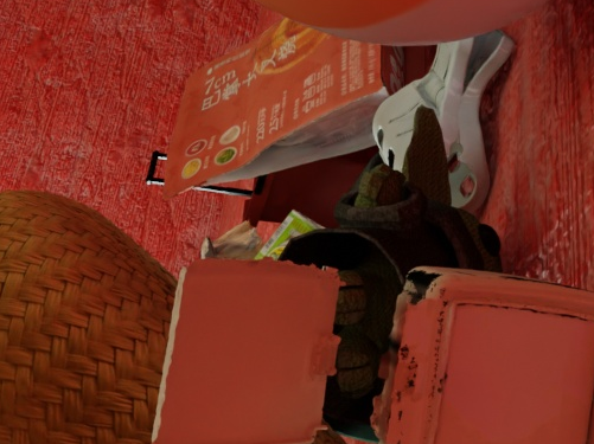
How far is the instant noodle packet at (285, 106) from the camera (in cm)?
89.7
